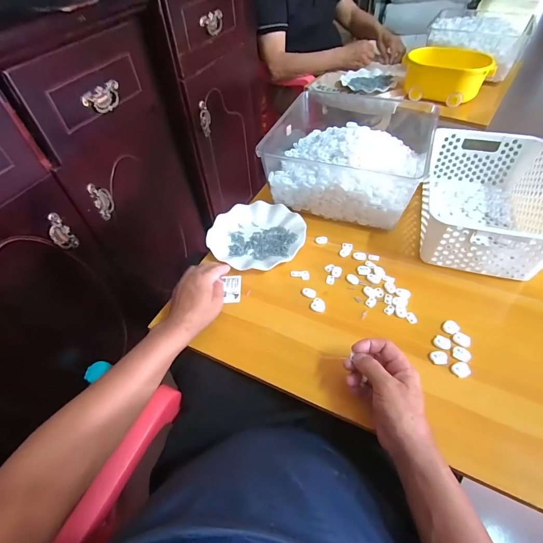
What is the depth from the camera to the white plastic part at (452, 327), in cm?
48.3
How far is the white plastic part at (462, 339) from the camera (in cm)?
46.6
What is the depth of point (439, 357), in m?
0.450
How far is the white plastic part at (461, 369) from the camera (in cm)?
43.6
